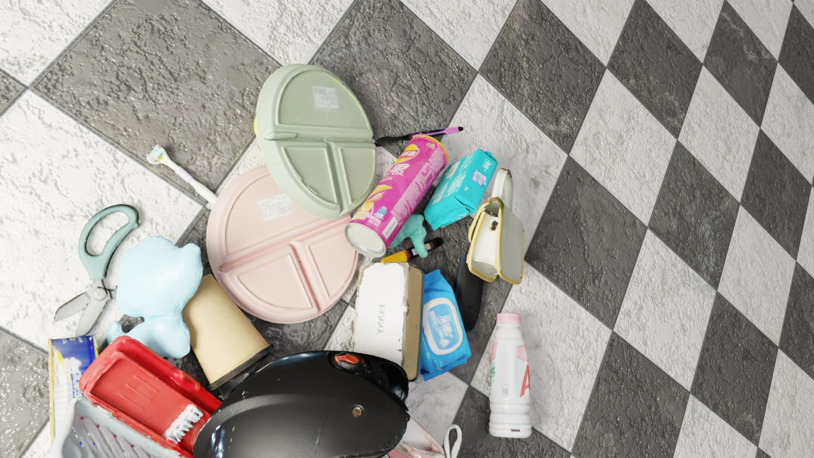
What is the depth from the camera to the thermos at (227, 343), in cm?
74.0
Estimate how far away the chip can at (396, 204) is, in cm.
89.0
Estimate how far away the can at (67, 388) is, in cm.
65.5
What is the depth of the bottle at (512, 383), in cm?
95.9
